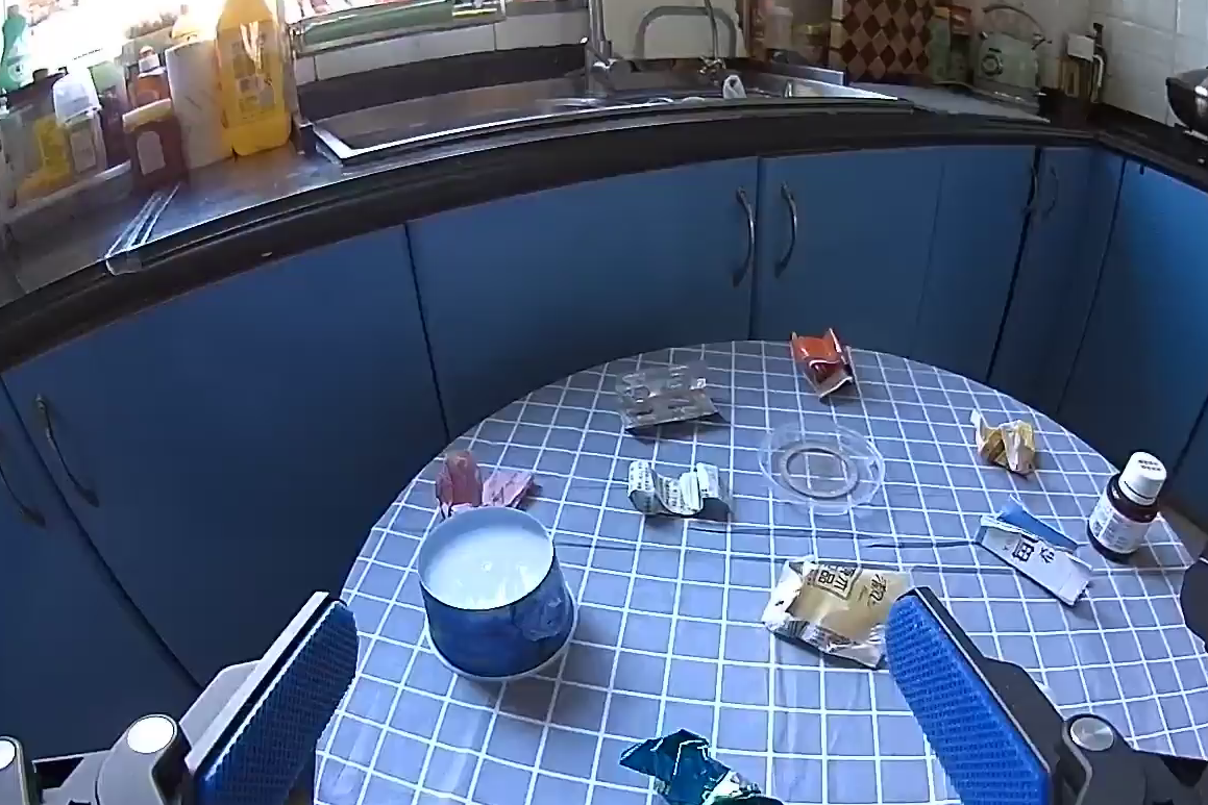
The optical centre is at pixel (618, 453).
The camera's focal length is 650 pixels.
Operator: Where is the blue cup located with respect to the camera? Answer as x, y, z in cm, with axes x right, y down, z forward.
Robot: (-6.1, 7.5, 29.6)
